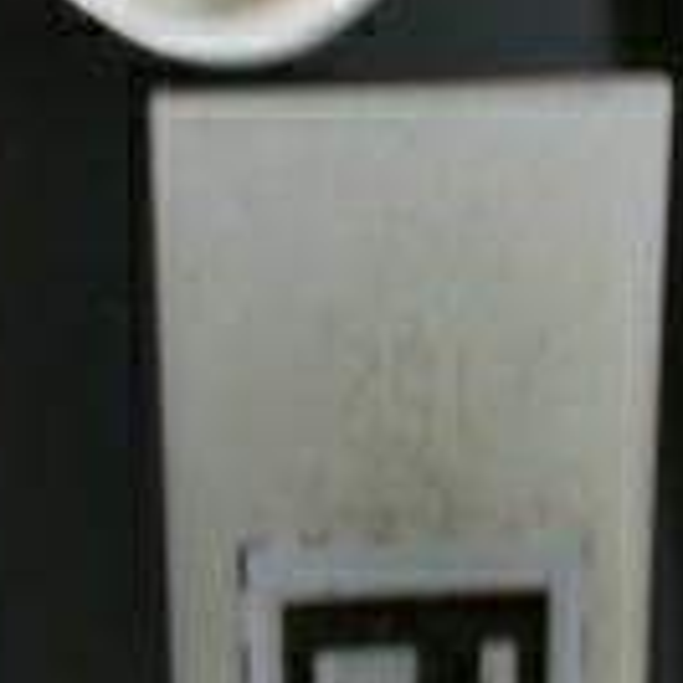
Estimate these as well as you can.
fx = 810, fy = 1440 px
Q1. What's the camera's distance to the spot at <28, 505>? Round it. Answer in a sentence.
A1. The depth is 17 cm.

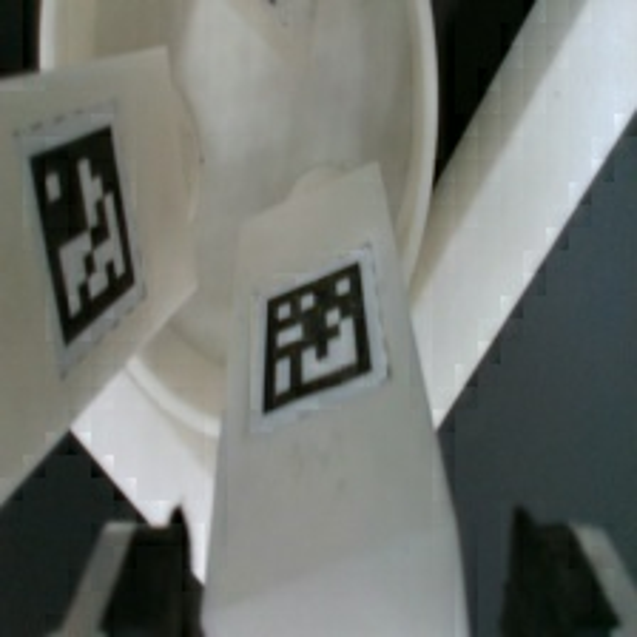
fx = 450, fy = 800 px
Q2. What's the camera's distance to the spot at <226, 328>? Round it. Answer in a sentence.
A2. The depth is 15 cm.

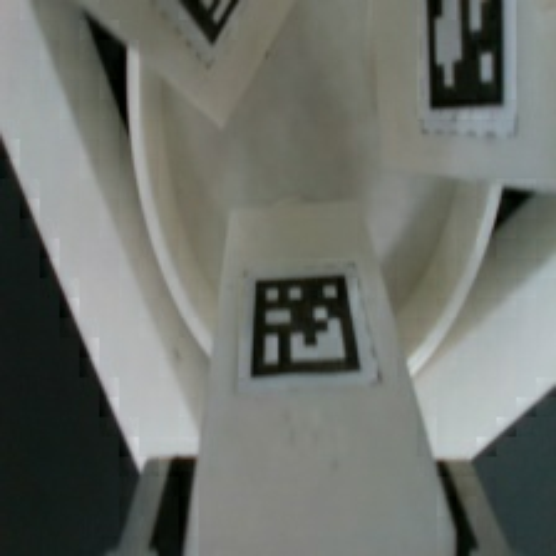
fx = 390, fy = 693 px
Q3. What's the camera's distance to the spot at <403, 244>? Round it. Answer in a sentence.
A3. The depth is 13 cm.

